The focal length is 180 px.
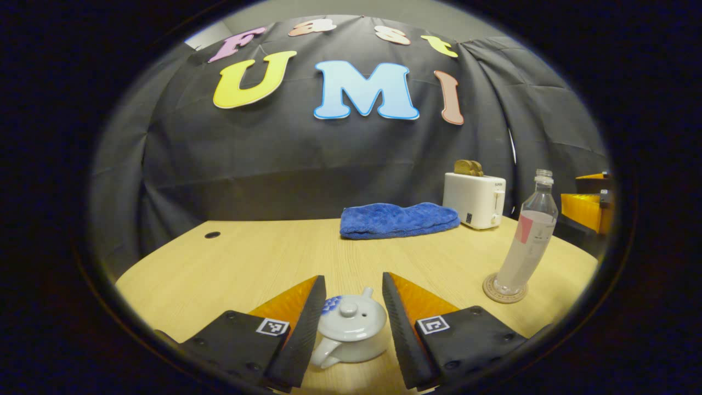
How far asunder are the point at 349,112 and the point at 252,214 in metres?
0.528

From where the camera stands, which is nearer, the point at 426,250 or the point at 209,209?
the point at 426,250

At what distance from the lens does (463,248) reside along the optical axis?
329 millimetres

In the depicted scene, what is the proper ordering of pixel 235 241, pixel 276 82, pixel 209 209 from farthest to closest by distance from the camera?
1. pixel 209 209
2. pixel 276 82
3. pixel 235 241

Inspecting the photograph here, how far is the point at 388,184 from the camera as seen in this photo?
0.585 m

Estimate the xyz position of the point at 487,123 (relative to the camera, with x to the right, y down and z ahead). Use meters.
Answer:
(0.650, -0.428, 0.553)

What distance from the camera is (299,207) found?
0.574m

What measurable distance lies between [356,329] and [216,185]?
0.664 m

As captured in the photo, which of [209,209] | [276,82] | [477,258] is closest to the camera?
[477,258]

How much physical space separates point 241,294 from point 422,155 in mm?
673

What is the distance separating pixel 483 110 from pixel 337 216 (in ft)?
2.893

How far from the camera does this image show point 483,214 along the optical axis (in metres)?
0.384

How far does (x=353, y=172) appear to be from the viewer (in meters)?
0.562

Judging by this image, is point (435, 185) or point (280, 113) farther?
point (435, 185)

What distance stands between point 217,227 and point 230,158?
0.286m

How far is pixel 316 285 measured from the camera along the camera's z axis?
119 mm

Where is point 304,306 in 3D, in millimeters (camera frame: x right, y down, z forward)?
(-28, 72, 86)

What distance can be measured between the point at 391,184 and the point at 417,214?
0.149m

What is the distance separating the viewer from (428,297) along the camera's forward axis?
3.55 inches

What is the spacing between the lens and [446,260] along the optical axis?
29.1cm

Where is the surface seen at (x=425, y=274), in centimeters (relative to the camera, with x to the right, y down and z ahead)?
(13.1, 14.1, 25.9)

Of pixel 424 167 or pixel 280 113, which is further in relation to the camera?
pixel 424 167

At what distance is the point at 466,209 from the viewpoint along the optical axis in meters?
0.440
